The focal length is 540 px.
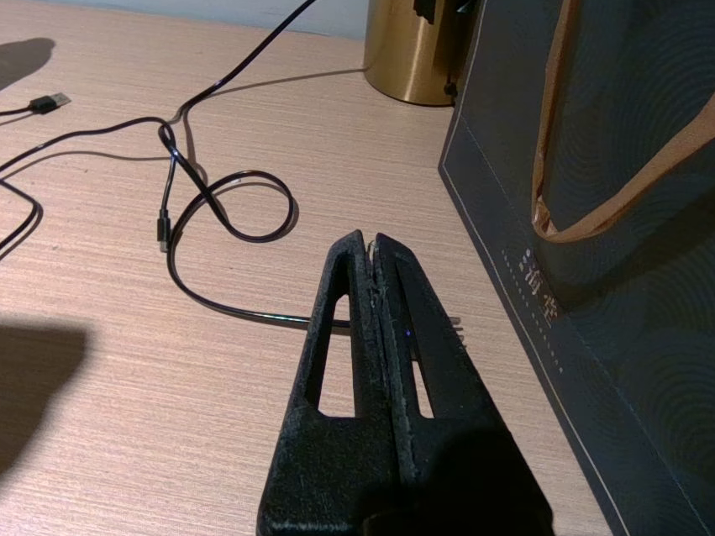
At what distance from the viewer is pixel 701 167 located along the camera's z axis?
0.691 ft

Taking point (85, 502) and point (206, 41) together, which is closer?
point (85, 502)

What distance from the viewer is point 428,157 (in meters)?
0.478

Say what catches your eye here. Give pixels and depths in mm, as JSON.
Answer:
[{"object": "dark bag", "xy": [666, 302], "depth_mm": 238}]

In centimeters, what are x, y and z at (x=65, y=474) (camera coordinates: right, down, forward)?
(-15.0, 10.5, 26.5)

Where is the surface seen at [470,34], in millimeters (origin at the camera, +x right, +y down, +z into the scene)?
(98, -207, 487)

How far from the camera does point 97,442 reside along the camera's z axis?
0.278 m

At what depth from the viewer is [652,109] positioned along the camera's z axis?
0.747 feet

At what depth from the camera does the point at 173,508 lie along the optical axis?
10.24 inches

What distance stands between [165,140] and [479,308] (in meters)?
0.289

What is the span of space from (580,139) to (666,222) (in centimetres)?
6.1

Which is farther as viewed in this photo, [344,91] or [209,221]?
[344,91]

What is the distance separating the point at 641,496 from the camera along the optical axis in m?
0.264

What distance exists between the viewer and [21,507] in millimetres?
251

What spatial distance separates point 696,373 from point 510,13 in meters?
0.224

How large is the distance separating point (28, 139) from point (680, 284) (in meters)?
0.475

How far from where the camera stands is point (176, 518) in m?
0.257

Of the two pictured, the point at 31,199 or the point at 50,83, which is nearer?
the point at 31,199
